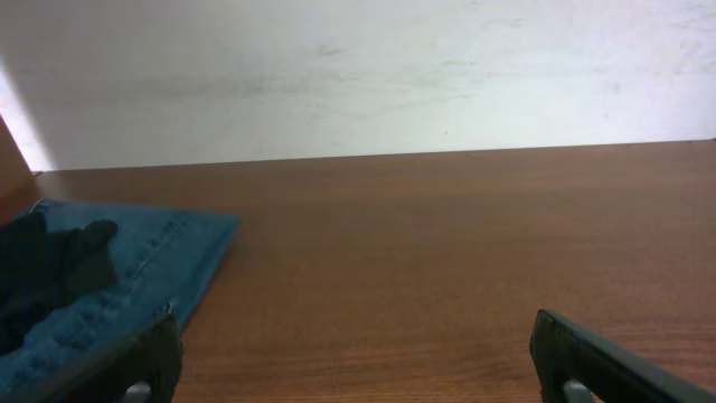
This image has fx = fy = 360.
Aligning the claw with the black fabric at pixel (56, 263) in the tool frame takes 10 inches left and 4 inches down.
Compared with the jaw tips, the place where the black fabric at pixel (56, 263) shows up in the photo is higher.
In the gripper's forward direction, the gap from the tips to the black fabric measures 7 inches.
